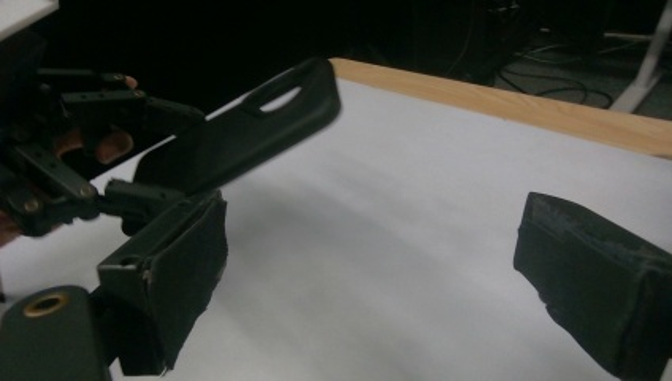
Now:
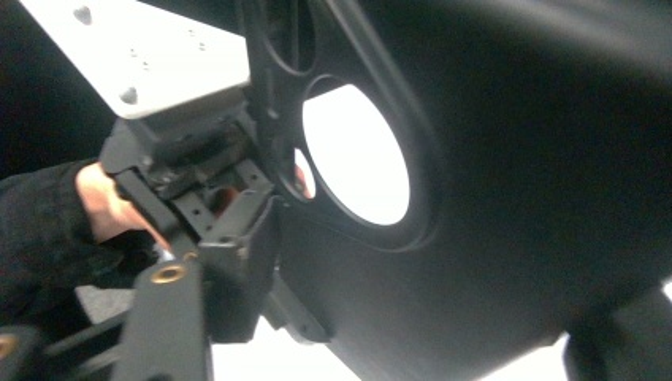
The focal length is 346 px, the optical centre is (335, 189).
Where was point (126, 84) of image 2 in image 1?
out of view
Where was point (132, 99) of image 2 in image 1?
out of view
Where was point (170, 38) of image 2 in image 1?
out of view
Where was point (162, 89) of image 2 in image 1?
out of view
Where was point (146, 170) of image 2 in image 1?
out of view
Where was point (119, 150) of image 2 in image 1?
out of view
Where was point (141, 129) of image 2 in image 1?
out of view
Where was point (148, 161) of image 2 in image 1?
out of view
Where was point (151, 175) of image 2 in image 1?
out of view
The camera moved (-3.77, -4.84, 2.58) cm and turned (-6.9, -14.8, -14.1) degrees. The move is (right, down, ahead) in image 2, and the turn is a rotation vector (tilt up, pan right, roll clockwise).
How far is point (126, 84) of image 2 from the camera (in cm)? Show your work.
In image 1: out of view, so can't triangulate
Depth: about 12.1 cm
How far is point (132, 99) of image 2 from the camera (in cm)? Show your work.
In image 1: out of view, so can't triangulate
Depth: about 12.2 cm
